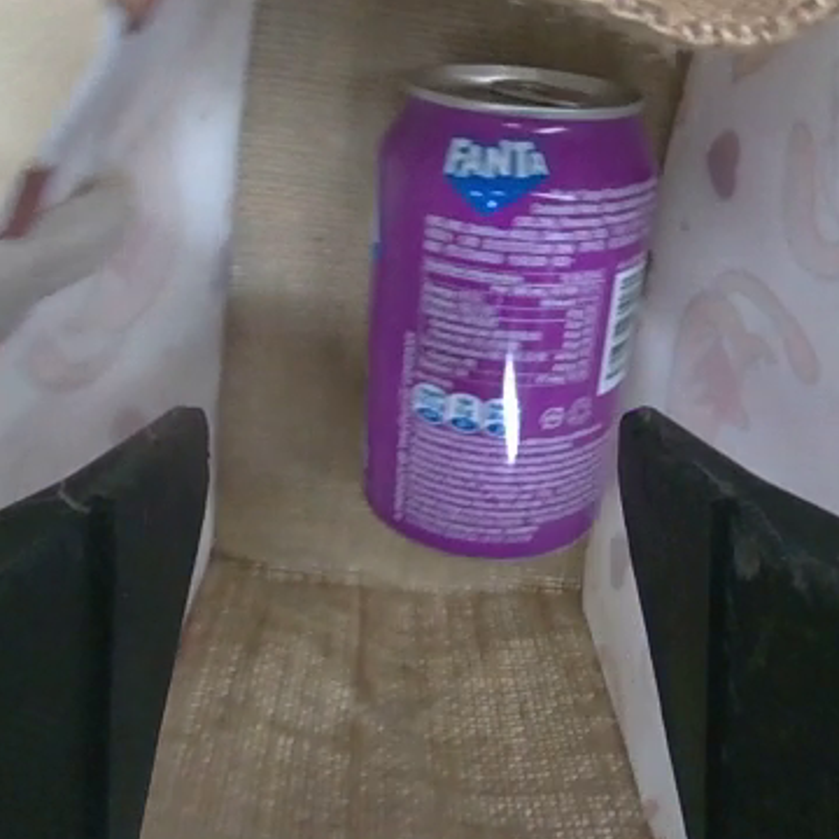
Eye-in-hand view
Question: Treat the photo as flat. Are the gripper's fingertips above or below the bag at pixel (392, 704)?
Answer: above

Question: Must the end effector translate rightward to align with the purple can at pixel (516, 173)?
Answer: yes

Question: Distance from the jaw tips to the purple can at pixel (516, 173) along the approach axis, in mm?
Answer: 61 mm

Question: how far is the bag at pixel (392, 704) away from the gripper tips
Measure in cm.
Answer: 12.3 cm

